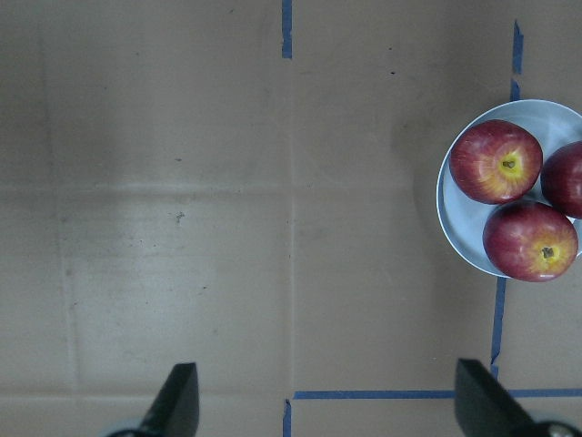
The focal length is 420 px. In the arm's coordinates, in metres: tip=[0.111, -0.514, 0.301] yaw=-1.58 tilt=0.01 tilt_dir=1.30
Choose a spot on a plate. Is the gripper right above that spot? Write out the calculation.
Plate: pixel (556, 125)
Going straight down, the gripper lands at: (307, 247)
Gap right in the image ≈ 0.261 m
Gap up in the image ≈ 0.124 m
Image right, in the arm's axes = (cos(yaw), sin(yaw)) = (cos(-1.58), sin(-1.58)) = (-0.009, -1.000)
Image up, in the arm's axes = (-sin(yaw), cos(yaw)) = (1.000, -0.009)
Move = gap right * image right + gap up * image up = 0.261 * (-0.009, -1.000) + 0.124 * (1.000, -0.009) = (0.122, -0.262) m
New position = tip + move = (0.111, -0.514) + (0.122, -0.262) = (0.233, -0.776) m
Length of the move = sqrt(0.122^2 + (-0.262)^2) = 0.289 m
Lined up (within 0.02 m)? 0.289 >= 0.02, so no
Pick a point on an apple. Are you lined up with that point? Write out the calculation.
Apple: pixel (496, 161)
Going straight down, the gripper lands at: (307, 247)
Gap right in the image ≈ 0.169 m
Gap up in the image ≈ 0.087 m
Image right, in the arm's axes = (cos(yaw), sin(yaw)) = (cos(-1.58), sin(-1.58)) = (-0.009, -1.000)
Image up, in the arm's axes = (-sin(yaw), cos(yaw)) = (1.000, -0.009)
Move = gap right * image right + gap up * image up = 0.169 * (-0.009, -1.000) + 0.087 * (1.000, -0.009) = (0.085, -0.170) m
New position = tip + move = (0.111, -0.514) + (0.085, -0.170) = (0.196, -0.684) m
Length of the move = sqrt(0.085^2 + (-0.170)^2) = 0.190 m
Lined up (within 0.02 m)? 0.190 >= 0.02, so no
